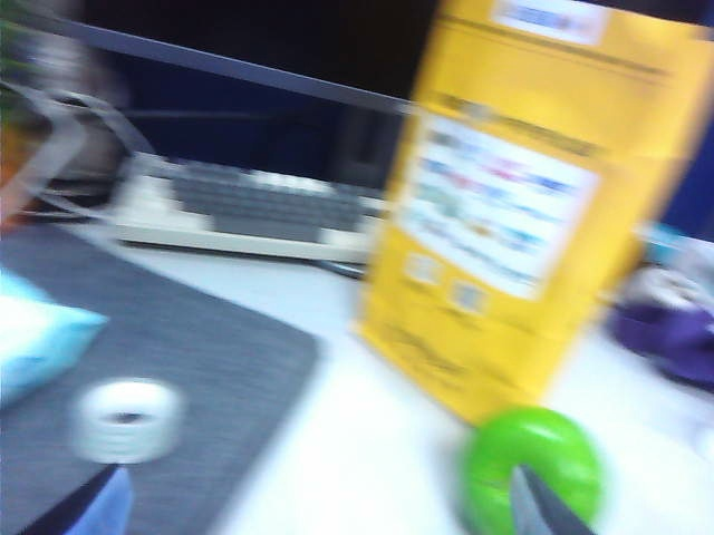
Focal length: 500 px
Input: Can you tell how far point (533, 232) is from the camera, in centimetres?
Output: 30.9 cm.
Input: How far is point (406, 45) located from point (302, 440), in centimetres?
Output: 36.8 cm.
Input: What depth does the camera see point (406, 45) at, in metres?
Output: 0.484 m.
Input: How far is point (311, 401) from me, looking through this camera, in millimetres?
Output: 361 mm.
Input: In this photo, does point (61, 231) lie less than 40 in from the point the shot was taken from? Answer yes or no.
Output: Yes.
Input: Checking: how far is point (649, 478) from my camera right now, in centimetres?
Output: 37.9 cm.
